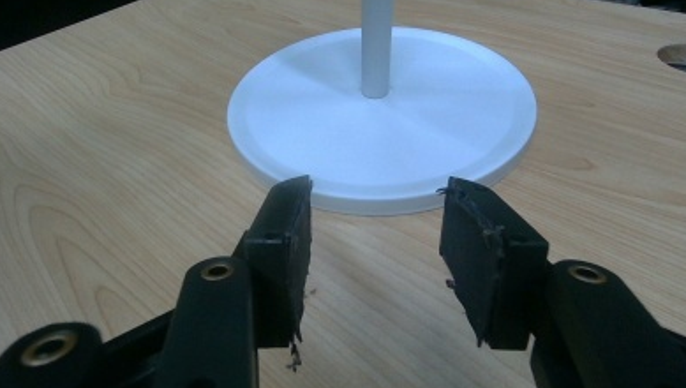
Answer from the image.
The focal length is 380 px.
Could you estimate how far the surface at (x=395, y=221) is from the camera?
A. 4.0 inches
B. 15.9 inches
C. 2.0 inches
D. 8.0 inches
D
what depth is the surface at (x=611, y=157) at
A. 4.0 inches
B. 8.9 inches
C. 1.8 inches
B
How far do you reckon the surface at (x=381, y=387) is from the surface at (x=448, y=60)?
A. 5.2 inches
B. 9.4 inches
B
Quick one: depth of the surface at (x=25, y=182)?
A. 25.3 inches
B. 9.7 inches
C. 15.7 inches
B
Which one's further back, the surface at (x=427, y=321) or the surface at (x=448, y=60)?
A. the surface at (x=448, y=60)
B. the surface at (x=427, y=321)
A
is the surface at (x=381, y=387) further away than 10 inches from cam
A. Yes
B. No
B
